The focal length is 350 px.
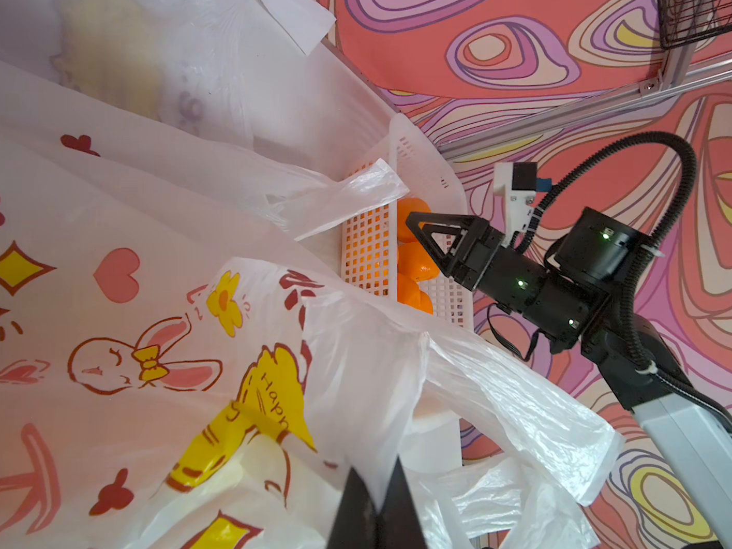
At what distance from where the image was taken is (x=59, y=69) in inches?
8.94

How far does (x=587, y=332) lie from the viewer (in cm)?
35.0

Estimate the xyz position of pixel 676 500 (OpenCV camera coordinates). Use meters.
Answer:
(0.533, 0.362, 0.594)

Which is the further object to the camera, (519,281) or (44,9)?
(519,281)

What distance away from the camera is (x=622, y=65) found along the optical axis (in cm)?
61.5

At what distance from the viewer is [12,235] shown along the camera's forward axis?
0.612 ft

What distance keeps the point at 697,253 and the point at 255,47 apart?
30.28 inches

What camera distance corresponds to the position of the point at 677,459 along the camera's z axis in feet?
1.04

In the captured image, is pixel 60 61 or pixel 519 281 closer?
pixel 60 61

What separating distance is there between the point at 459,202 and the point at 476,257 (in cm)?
28.5

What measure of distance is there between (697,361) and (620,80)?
1.643 ft

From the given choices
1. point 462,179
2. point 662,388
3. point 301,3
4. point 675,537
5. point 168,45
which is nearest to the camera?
point 168,45

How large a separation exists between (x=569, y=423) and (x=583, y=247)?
20.5 centimetres

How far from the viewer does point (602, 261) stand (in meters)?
0.33

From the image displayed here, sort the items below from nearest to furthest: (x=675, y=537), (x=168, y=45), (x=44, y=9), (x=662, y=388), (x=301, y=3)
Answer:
1. (x=44, y=9)
2. (x=168, y=45)
3. (x=662, y=388)
4. (x=301, y=3)
5. (x=675, y=537)

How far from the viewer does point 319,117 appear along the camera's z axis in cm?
45.7

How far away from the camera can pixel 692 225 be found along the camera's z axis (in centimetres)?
61.1

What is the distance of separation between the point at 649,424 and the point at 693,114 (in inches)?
24.05

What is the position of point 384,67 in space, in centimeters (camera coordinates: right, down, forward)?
(3.2, -33.5, 59.0)

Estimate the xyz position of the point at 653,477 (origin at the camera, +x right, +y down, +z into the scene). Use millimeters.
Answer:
(509, 336, 613)

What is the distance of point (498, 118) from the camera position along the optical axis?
0.76 meters

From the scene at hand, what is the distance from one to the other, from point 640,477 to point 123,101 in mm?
894

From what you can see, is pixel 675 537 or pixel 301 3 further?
pixel 675 537
